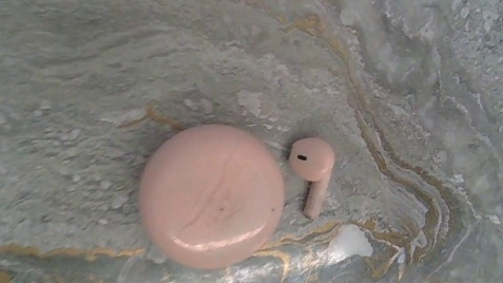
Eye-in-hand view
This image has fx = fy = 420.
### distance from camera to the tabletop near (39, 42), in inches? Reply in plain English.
The depth is 4.9 inches.

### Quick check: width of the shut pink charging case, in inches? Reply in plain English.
1.9 inches or so.

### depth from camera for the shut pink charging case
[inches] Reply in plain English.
Looks like 5.1 inches.

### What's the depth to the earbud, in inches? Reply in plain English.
The earbud sits about 5.9 inches away.

